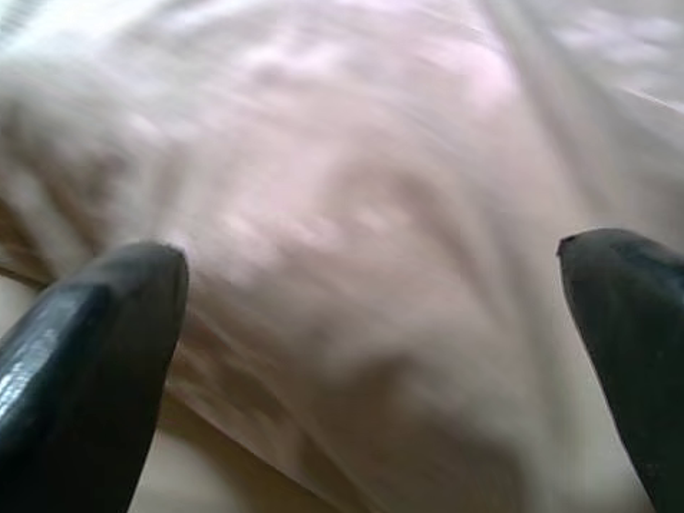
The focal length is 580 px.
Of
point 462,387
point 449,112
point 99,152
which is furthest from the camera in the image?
point 99,152

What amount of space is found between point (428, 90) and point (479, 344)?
8.3 cm

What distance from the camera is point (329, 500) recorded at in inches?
9.15

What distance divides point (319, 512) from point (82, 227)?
147 millimetres

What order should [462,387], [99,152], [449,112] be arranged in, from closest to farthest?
1. [462,387]
2. [449,112]
3. [99,152]

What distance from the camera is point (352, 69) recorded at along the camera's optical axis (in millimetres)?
193

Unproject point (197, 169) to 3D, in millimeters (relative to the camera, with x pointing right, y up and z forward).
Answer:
(-48, 29, 190)

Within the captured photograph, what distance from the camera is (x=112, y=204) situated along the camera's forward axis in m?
0.206

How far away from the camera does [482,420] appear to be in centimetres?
13.8

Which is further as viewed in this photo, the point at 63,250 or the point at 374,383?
the point at 63,250

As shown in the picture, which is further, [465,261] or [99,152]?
[99,152]

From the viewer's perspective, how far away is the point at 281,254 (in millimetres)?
165

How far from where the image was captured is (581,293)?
9.6cm

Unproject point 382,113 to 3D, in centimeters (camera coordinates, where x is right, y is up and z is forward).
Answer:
(1.2, 4.5, 17.8)

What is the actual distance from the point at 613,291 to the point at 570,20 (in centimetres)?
18.7

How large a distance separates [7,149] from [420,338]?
203 millimetres

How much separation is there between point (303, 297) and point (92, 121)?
117 millimetres

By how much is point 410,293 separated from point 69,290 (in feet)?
0.292

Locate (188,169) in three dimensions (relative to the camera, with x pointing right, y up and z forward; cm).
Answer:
(-5.1, 2.9, 19.1)

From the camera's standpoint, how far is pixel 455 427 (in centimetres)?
14.2

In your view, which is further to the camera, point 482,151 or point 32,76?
point 32,76

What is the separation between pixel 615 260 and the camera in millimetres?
84

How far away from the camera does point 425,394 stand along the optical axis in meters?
0.145
